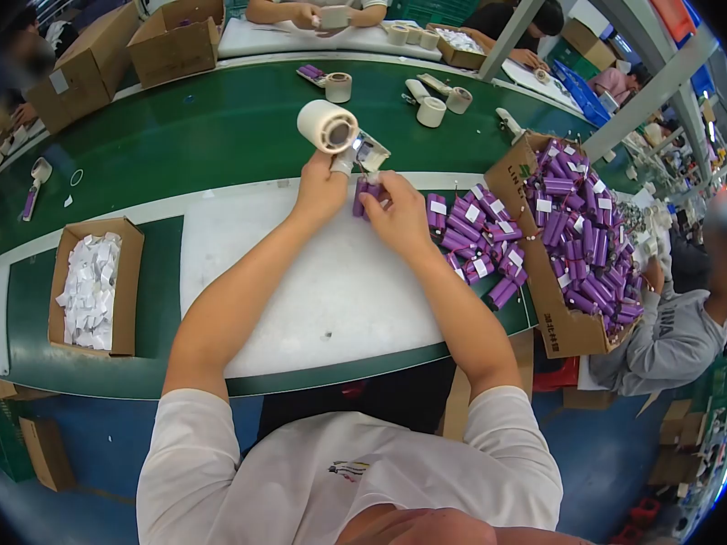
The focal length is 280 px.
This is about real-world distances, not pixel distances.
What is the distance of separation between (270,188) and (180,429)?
0.37 meters

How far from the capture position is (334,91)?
0.50 meters

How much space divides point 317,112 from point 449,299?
292 millimetres

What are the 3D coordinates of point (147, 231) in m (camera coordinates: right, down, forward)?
(-0.364, -0.069, 0.365)

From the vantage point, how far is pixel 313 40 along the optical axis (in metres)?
0.52

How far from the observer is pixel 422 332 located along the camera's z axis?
0.41m

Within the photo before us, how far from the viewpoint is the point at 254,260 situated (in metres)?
0.33

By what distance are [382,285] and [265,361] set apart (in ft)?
0.68

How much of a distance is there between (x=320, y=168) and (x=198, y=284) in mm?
246

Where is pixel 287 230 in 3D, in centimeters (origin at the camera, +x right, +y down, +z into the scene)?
(-9.3, -5.1, 33.2)

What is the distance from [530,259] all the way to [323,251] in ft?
1.28

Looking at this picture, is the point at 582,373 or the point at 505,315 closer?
the point at 505,315

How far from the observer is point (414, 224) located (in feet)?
1.16

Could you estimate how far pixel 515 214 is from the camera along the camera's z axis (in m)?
0.47

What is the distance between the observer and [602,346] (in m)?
0.32

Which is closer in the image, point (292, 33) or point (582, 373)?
point (292, 33)

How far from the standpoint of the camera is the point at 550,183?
39.9 cm

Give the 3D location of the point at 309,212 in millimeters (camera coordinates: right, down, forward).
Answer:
(-66, -74, 334)

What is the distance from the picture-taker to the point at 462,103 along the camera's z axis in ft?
1.89

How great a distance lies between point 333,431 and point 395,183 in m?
0.37
